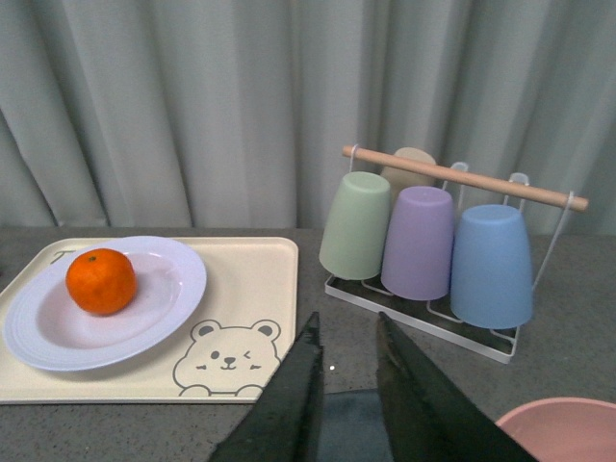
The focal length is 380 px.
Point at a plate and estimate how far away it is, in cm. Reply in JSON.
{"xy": [50, 332], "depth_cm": 42.3}
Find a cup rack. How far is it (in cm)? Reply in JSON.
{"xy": [430, 317], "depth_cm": 45.8}
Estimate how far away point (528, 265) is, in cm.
36.3
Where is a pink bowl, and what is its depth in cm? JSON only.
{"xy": [556, 428], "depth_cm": 27.3}
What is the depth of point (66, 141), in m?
0.551
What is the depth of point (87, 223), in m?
0.643
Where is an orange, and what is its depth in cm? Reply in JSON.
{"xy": [101, 279], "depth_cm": 43.4}
